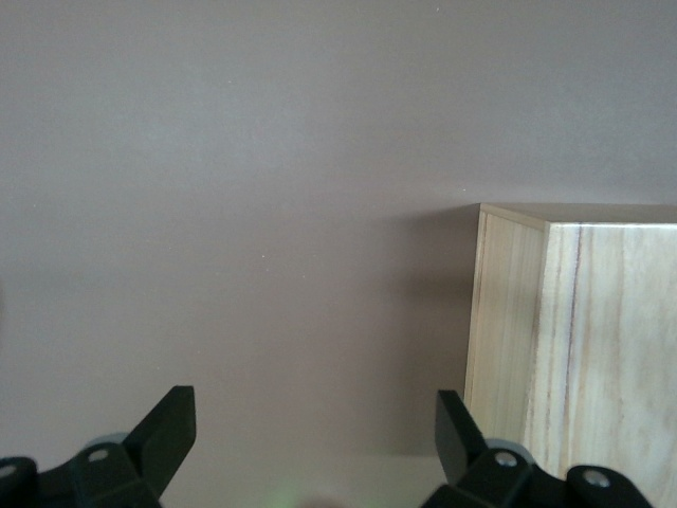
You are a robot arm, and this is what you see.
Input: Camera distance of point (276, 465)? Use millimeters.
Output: 661
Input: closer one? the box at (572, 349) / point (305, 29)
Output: box at (572, 349)
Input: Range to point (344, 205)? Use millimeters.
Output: 576
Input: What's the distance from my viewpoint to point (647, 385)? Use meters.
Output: 0.397
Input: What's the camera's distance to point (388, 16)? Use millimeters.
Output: 525
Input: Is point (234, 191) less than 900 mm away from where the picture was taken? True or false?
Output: True.
